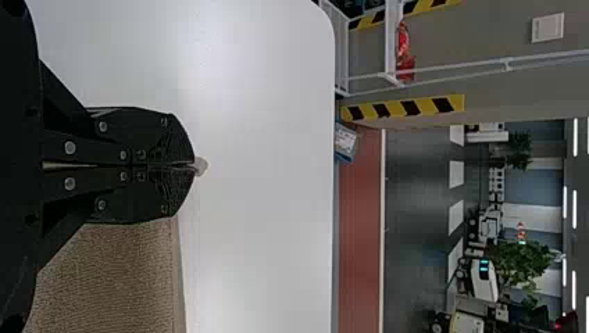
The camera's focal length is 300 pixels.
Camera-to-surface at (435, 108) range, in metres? About 1.85 metres from the camera.
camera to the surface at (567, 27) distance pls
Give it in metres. Somewhere near 1.47 metres.
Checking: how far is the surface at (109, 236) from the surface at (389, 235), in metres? Straight line: 3.19 metres.
